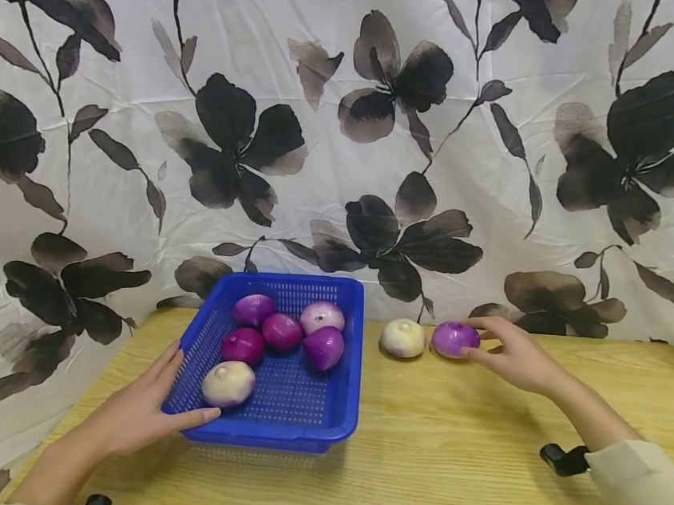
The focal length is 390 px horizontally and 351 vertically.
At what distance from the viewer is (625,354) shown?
27.67 inches

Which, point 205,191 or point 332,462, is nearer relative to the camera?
point 332,462

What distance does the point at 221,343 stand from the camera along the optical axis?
65.4cm

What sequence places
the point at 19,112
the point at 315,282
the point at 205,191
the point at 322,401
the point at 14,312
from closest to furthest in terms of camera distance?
the point at 19,112
the point at 14,312
the point at 322,401
the point at 205,191
the point at 315,282

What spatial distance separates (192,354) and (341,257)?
30.5 cm

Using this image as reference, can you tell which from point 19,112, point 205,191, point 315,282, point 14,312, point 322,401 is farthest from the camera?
point 315,282

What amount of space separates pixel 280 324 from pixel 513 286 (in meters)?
0.409

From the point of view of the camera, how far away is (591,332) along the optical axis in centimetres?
73.3

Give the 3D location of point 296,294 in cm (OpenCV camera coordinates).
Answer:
(-7.9, 9.1, 75.1)

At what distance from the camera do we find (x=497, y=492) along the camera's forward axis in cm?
48.0

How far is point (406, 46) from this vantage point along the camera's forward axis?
0.477 meters

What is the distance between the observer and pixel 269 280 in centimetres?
75.2

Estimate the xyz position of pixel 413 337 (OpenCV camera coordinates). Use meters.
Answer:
(0.129, 0.158, 0.659)

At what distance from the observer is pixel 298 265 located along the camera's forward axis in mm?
723

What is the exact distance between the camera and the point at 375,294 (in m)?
0.748

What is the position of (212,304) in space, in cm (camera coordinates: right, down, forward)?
(-21.2, 10.0, 65.3)

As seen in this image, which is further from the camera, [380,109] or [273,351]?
[273,351]

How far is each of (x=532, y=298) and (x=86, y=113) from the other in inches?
30.12

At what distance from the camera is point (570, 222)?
0.626 m

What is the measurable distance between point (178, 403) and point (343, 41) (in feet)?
1.910

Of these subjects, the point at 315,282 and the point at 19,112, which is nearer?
the point at 19,112

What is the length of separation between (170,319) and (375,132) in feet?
1.881

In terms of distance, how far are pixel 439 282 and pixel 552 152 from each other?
0.949 ft
